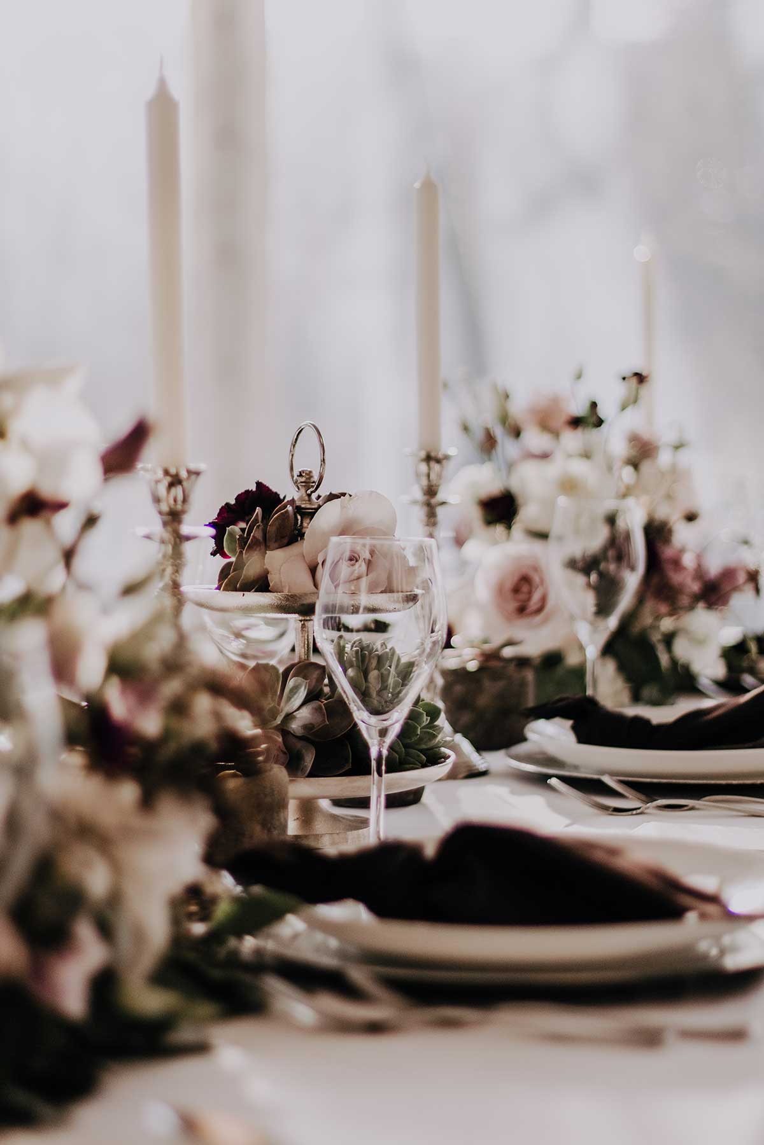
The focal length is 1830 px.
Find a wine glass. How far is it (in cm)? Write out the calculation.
Position in the image: (379, 635)
Opposite edges: (377, 841), (382, 537)
Span in the image = sqrt((382 - 377)**2 + (841 - 537)**2) = 304 px
Actual span ~ 17.0 cm
Depth = focal length * actual span / span in the image = 1830 * 17.0 / 304 = 102.3 cm
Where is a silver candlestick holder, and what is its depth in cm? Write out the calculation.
Position in the image: (431, 528)
Opposite edges: (426, 450), (465, 778)
Span in the image = sqrt((465 - 426)**2 + (778 - 450)**2) = 330 px
Actual span ~ 27.1 cm
Depth = focal length * actual span / span in the image = 1830 * 27.1 / 330 = 150.3 cm
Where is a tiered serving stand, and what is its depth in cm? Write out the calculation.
Position in the image: (302, 614)
Opposite edges: (296, 432), (347, 841)
Span in the image = sqrt((347 - 296)**2 + (841 - 432)**2) = 412 px
Actual span ~ 26.5 cm
Depth = focal length * actual span / span in the image = 1830 * 26.5 / 412 = 117.7 cm
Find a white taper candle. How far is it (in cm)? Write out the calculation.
Position in the image: (166, 275)
Opposite edges: (159, 72), (170, 464)
Span in the image = sqrt((170 - 159)**2 + (464 - 72)**2) = 392 px
Actual span ~ 27.1 cm
Depth = focal length * actual span / span in the image = 1830 * 27.1 / 392 = 126.5 cm
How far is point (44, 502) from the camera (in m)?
0.822
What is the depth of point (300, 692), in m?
1.159
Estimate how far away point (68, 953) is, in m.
0.739
